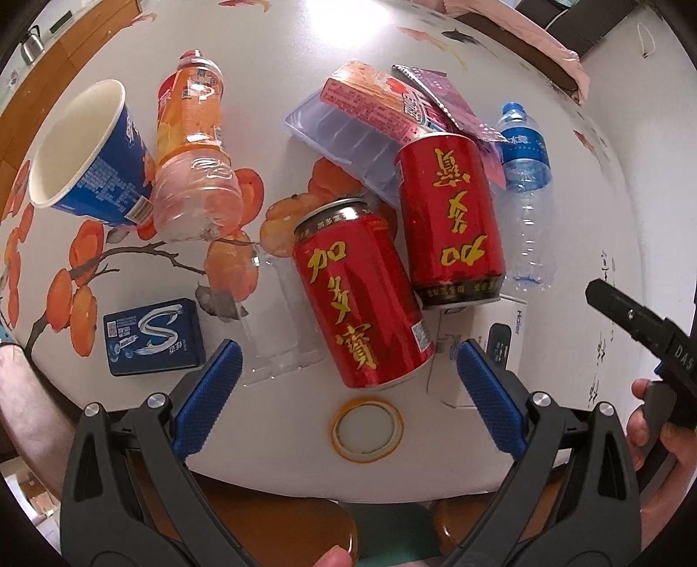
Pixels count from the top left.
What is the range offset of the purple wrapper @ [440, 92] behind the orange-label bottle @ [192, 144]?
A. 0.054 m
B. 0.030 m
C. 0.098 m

C

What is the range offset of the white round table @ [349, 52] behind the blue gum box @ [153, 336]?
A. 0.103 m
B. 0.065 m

A

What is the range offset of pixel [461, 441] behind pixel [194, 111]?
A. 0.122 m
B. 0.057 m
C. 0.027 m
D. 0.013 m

B

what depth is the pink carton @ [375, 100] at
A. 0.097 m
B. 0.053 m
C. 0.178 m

C

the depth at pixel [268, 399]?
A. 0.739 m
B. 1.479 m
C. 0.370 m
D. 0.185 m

D

